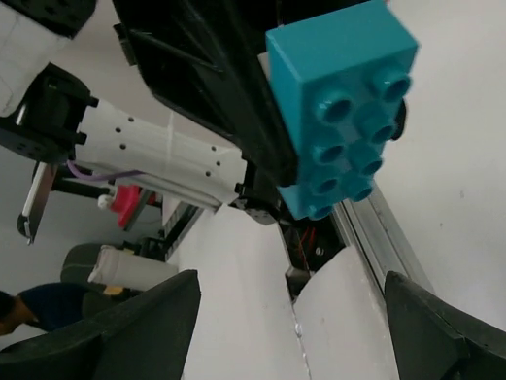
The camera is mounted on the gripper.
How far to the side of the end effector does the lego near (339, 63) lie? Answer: right 1.3 cm
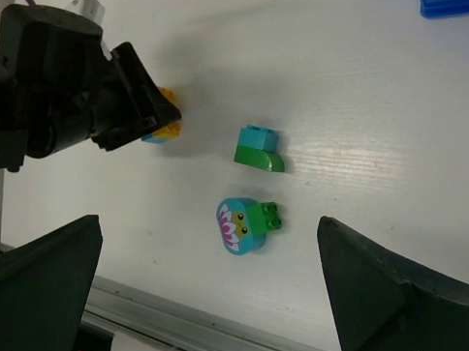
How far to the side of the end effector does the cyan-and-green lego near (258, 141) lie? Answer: right 4.2 cm
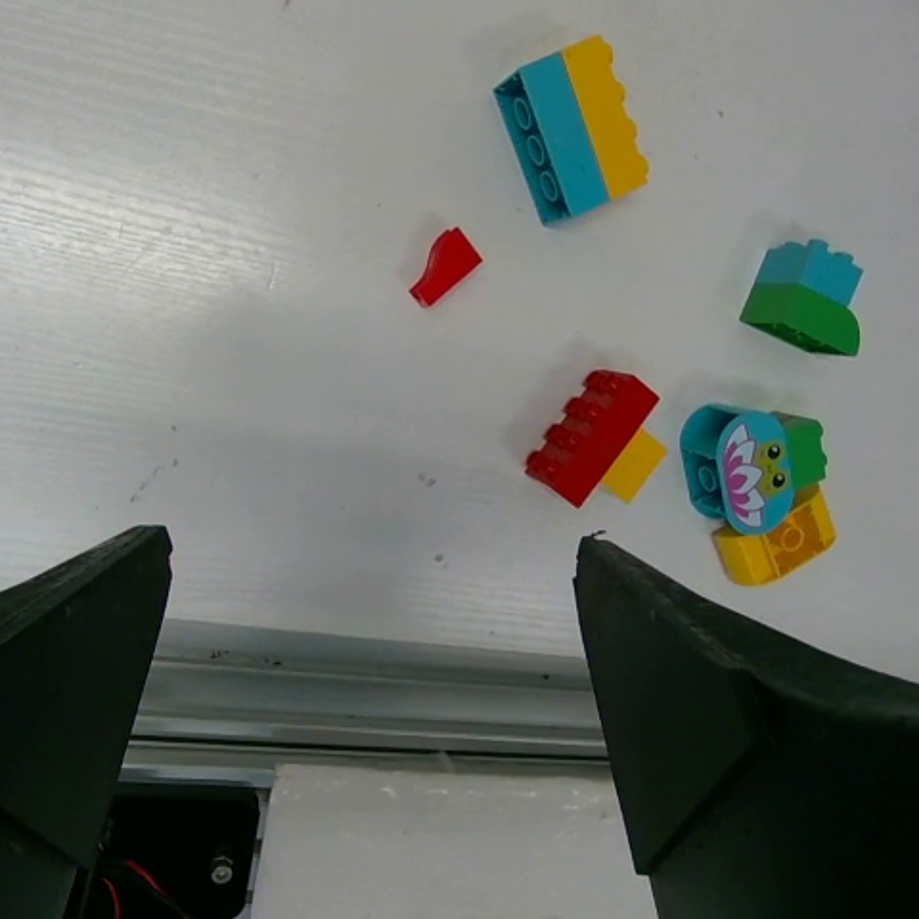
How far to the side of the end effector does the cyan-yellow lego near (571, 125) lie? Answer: right 7.6 cm
